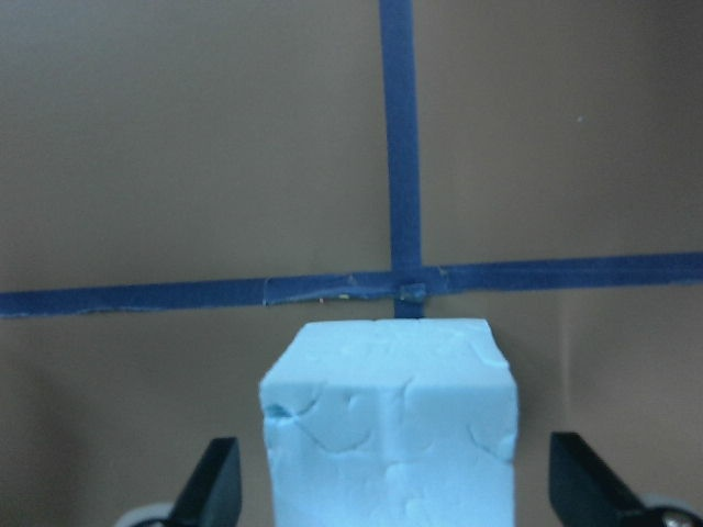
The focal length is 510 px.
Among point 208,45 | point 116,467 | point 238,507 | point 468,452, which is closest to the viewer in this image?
point 468,452

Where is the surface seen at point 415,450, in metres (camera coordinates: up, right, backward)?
(-0.043, 0.013, -0.115)

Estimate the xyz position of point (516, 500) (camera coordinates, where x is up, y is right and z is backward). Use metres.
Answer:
(-0.083, 0.055, -0.175)

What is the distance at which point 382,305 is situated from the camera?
0.560 feet

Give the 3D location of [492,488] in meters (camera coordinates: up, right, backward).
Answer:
(-0.051, 0.030, -0.114)

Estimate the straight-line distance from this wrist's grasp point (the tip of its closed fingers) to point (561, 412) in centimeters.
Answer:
5.8

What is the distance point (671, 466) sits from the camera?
0.546 feet

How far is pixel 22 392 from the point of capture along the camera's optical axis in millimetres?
194

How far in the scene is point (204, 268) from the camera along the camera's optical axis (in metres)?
0.177

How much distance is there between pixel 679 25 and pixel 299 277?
0.138 meters

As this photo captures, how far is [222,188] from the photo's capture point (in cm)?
17.2

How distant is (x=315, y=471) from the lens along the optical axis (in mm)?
119

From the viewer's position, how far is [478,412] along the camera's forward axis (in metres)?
0.112

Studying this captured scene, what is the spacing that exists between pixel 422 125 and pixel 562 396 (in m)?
0.100

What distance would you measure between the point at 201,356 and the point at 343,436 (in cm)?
8.4

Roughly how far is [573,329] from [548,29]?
0.307 ft

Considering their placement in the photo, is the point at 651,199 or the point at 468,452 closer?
the point at 468,452

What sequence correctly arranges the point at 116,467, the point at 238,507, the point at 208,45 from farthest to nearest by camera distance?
the point at 116,467, the point at 208,45, the point at 238,507

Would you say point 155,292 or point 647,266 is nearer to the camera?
point 647,266

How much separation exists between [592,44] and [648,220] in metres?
0.056

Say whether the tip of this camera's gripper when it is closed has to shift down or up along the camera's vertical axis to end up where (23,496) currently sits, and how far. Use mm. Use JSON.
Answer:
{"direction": "down", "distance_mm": 35}

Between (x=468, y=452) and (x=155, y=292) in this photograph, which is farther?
(x=155, y=292)

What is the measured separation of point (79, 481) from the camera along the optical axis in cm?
19.7

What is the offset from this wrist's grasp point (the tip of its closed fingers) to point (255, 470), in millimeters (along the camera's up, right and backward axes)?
(-17, -49, -27)

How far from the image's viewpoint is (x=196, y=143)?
17.1cm

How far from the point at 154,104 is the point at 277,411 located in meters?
0.114

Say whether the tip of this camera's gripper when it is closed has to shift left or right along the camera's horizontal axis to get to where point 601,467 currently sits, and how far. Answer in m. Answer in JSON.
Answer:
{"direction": "right", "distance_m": 0.049}
